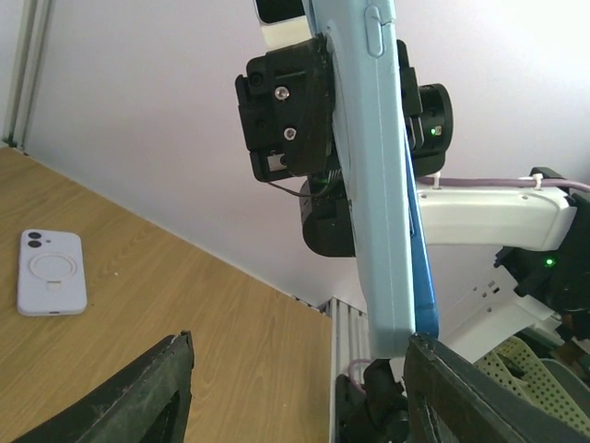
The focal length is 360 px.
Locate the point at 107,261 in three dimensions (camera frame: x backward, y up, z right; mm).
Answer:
(-567, -57, -294)

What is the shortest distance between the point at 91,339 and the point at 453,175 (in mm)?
634

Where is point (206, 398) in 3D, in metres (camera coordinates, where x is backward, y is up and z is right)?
(-0.476, -0.229, -0.115)

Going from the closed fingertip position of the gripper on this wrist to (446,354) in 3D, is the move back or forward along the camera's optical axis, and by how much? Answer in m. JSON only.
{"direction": "back", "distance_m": 0.018}

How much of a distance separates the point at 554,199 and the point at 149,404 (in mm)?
366

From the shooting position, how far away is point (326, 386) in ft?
1.978

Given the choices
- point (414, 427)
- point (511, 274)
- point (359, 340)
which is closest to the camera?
point (414, 427)

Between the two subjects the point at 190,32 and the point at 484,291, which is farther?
the point at 190,32

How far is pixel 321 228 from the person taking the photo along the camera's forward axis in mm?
301

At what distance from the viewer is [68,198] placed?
2.069ft

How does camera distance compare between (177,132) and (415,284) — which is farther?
(177,132)

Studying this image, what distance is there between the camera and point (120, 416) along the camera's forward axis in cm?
6.1

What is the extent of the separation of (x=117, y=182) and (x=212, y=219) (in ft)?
0.677

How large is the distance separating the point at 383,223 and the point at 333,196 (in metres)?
0.197

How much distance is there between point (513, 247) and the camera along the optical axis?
388 millimetres

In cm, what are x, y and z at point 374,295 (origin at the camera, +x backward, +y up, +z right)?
(-10.0, -1.9, 2.2)

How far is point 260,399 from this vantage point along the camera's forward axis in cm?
51.6

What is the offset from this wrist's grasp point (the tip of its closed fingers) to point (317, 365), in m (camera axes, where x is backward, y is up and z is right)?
(-0.535, -0.210, 0.041)

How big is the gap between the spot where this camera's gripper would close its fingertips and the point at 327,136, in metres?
0.101

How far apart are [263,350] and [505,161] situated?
1.766ft

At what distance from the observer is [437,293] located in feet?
2.557

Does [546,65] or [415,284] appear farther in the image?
[546,65]

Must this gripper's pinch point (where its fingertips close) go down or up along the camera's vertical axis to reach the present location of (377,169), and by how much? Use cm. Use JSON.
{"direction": "up", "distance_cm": 4.8}

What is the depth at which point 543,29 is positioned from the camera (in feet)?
1.792

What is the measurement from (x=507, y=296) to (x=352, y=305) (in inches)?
18.47

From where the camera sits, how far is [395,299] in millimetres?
97

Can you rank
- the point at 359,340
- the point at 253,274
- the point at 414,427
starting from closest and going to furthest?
the point at 414,427
the point at 359,340
the point at 253,274
